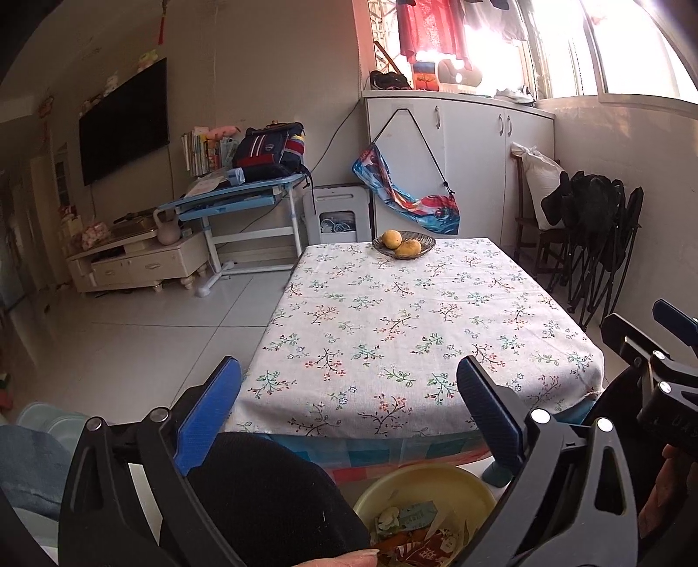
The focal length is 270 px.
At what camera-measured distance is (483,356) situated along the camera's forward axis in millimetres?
301

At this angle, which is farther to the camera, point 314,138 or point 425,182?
point 314,138

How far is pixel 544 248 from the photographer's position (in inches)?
55.60

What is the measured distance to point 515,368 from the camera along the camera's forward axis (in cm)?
26.8

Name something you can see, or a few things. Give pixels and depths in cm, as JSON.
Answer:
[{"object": "floral tablecloth", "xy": [419, 322], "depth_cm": 38.5}, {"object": "blue desk", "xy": [244, 205], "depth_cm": 117.5}, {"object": "yellow basin", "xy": [429, 484], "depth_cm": 34.8}, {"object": "TV stand", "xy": [135, 261], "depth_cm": 142.1}]

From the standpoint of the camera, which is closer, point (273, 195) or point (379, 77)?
point (273, 195)

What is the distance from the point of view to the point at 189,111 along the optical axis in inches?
51.36

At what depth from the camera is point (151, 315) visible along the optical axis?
128.0 cm

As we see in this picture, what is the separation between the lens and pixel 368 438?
263 mm

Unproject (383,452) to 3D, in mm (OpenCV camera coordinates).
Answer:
(47, 222, 300)

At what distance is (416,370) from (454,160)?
1.332 m

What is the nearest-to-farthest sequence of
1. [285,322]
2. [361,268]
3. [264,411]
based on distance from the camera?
[264,411], [285,322], [361,268]

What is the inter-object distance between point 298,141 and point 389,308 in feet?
3.585

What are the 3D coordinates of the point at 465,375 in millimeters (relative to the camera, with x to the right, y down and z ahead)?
(49, 38, 99)

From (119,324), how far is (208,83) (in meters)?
1.645

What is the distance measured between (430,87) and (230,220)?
1.595m

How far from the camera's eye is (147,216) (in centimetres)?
136.1

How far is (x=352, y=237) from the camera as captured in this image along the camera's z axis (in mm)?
1488
